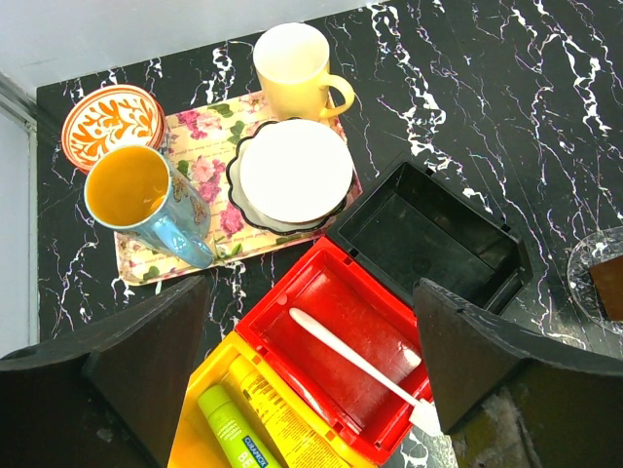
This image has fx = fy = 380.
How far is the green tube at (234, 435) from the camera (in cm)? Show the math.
Physical size ≈ 3.1 cm
Opposite edges: (220, 446), (248, 425)
Apparent size = √((248 − 220)² + (446 − 425)²) = 35 px
Distance = focal length × physical size ÷ apparent size = 380 × 3.1 ÷ 35 = 33.7 cm
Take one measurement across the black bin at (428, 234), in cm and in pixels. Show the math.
Physical size ≈ 17.5 cm
Opposite edges: (360, 199), (506, 302)
Apparent size = √((506 − 360)² + (302 − 199)²) = 179 px
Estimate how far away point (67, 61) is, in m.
0.52
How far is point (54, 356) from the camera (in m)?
0.07
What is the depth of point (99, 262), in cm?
45.7
